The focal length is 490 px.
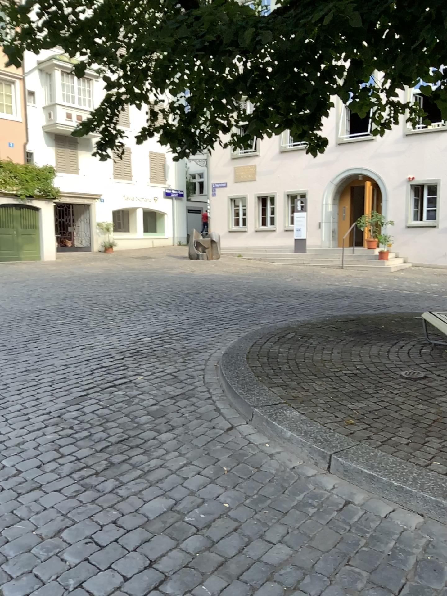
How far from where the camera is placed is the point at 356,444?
9.71 feet

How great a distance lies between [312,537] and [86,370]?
310 centimetres

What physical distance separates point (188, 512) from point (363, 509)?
0.86 meters

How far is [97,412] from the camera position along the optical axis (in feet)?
12.5

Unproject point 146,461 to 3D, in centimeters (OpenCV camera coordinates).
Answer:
(-47, 100, 301)

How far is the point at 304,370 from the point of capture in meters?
4.54

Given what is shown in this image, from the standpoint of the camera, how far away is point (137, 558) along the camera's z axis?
7.04ft

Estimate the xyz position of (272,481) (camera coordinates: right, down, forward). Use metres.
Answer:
(0.26, 1.03, 2.73)

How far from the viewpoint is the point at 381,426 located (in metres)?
3.26

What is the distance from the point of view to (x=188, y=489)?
2.69 meters

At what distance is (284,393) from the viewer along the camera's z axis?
12.9ft

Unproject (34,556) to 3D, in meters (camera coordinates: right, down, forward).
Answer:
(-0.83, 1.14, 2.18)

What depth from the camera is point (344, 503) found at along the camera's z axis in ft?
8.22

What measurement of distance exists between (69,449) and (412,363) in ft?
10.4

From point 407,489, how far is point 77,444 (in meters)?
2.04

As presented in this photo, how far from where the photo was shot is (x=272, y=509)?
97.6 inches
